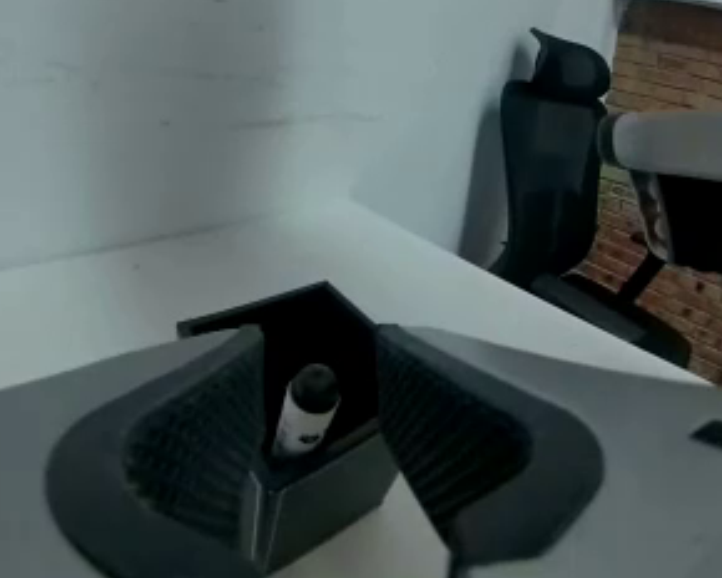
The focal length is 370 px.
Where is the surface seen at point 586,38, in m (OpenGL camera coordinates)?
(0.817, 0.785, -1.006)

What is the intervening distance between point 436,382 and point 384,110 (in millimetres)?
566

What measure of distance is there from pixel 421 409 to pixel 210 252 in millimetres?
368

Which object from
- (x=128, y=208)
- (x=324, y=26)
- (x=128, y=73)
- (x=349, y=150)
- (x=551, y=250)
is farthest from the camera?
(x=551, y=250)

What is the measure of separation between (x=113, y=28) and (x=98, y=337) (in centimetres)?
27.2

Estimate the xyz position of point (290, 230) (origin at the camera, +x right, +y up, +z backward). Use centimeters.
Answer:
(-9.2, 7.4, -48.5)

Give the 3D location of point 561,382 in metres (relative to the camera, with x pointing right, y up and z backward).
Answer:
(0.037, -0.019, -0.071)

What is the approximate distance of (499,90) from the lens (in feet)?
2.75

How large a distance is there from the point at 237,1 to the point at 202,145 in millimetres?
167

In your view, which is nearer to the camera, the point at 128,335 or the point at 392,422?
the point at 392,422

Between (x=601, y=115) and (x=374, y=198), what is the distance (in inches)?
33.05

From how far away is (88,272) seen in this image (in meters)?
0.32

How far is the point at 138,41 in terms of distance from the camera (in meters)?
0.26

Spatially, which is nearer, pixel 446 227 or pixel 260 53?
pixel 260 53

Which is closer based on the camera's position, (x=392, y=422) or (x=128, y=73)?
(x=392, y=422)

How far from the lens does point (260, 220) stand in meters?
0.49

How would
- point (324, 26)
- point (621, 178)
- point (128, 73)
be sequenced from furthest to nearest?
point (621, 178)
point (324, 26)
point (128, 73)

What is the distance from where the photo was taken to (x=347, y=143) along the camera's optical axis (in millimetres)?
537

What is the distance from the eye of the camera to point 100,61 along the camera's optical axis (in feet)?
0.80

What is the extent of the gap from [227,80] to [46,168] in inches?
8.25

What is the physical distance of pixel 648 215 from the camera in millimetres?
191

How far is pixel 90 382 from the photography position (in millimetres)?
72

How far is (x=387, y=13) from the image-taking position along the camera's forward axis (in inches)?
17.75
